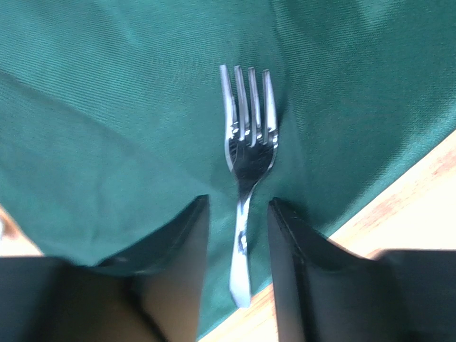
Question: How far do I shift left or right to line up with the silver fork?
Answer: My estimate is 6 mm right.

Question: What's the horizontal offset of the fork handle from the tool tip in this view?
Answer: About 1 mm right.

